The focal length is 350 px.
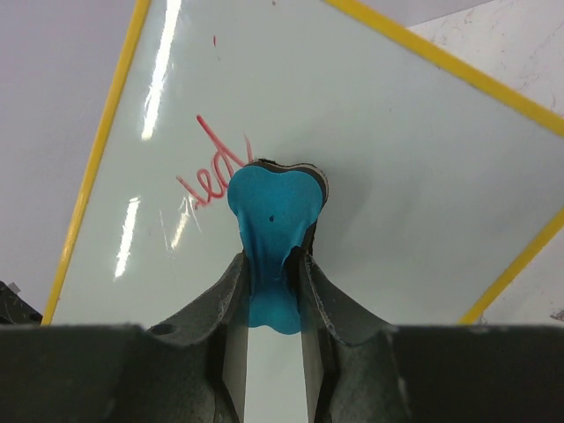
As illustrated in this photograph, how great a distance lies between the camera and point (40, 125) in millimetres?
485

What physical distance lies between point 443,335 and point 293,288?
10.4cm

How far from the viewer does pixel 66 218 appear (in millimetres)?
533

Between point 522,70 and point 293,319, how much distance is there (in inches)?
11.77

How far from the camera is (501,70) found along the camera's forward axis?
12.20 inches

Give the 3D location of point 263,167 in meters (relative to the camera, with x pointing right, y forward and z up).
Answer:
(-0.007, 0.131, 0.017)

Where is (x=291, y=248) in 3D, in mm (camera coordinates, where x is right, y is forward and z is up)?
(4, 132, -14)

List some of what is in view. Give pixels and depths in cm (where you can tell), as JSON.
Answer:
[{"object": "whiteboard", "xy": [397, 159]}, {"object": "eraser", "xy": [271, 203], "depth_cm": 12.9}]

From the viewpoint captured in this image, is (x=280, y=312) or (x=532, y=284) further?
(x=532, y=284)

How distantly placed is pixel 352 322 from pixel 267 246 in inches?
2.39

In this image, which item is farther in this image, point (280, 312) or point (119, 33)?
point (119, 33)

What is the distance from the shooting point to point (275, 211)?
130 millimetres

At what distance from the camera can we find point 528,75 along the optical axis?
0.283 meters

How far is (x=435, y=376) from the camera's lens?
1.21 inches

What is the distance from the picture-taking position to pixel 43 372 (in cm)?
3.1

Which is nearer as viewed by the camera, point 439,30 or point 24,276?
point 439,30

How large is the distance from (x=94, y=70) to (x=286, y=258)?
48.9 centimetres

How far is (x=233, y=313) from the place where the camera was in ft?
0.287
